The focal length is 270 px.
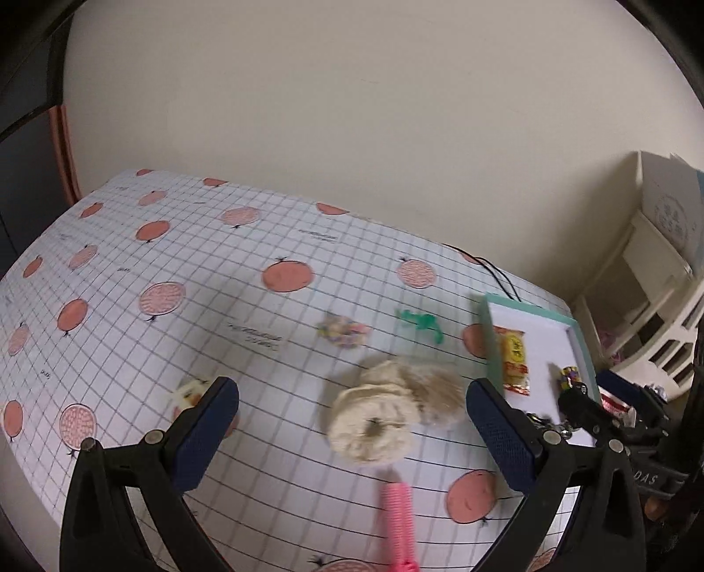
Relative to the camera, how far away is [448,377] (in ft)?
0.905

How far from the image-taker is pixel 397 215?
0.558 metres

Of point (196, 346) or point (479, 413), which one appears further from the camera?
point (196, 346)

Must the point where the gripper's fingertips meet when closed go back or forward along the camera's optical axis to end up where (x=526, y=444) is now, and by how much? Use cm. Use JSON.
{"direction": "back", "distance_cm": 7.0}

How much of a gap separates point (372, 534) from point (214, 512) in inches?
5.73

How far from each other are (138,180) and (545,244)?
3.367ft

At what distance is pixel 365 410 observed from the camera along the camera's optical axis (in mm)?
231

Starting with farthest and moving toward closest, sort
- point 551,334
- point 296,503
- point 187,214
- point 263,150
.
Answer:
point 263,150, point 187,214, point 551,334, point 296,503

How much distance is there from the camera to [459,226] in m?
0.531

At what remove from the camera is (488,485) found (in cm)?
22.0

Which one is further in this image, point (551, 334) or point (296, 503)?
point (551, 334)

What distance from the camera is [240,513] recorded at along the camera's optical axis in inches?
6.77

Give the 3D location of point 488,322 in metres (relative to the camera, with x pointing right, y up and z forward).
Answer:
(0.196, -0.027, 0.350)

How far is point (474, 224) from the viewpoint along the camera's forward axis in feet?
1.687

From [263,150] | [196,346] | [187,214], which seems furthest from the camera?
[263,150]

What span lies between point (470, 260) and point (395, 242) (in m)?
0.153

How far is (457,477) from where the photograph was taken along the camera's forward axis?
226mm

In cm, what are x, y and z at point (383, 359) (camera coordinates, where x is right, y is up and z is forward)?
(3.8, -6.6, 31.0)

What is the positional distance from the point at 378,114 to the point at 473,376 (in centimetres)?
47.4

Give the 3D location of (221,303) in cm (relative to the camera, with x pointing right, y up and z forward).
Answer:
(-16.5, -0.1, 31.8)

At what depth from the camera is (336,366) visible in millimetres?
294

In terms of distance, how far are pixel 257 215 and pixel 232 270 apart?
149 millimetres

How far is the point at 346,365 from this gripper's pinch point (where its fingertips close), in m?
0.170

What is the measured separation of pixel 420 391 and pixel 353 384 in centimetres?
7.2

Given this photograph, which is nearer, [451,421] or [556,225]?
[451,421]

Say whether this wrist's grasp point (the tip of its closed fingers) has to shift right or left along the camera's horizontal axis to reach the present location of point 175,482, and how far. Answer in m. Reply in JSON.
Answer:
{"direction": "left", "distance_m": 0.049}

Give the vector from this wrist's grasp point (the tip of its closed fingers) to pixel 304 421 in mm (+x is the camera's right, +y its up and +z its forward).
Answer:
(-45, -82, 116)
